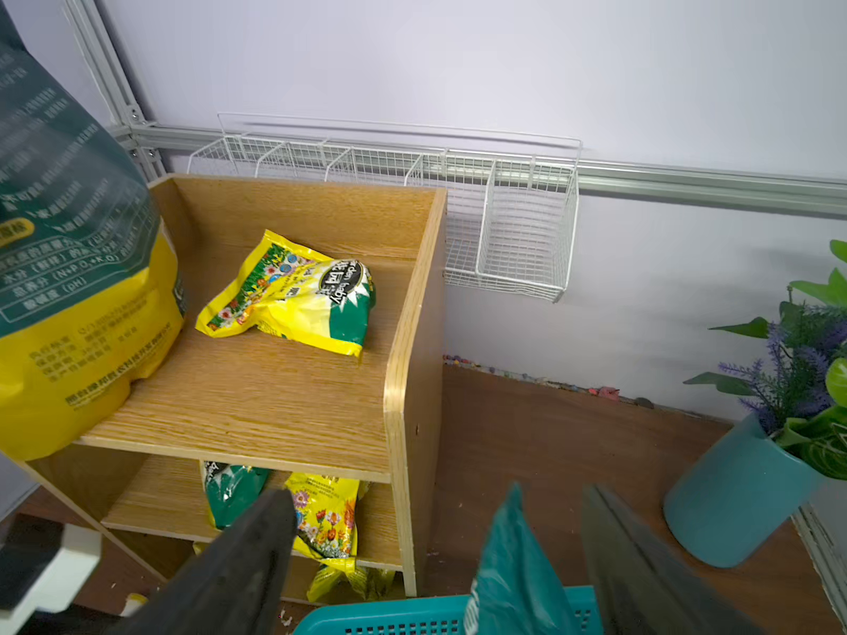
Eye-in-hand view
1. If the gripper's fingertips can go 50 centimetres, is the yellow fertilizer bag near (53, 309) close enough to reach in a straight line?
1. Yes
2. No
1
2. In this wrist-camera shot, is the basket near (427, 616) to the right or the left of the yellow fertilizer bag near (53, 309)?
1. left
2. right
2
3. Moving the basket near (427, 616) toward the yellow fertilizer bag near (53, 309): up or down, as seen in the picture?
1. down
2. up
2
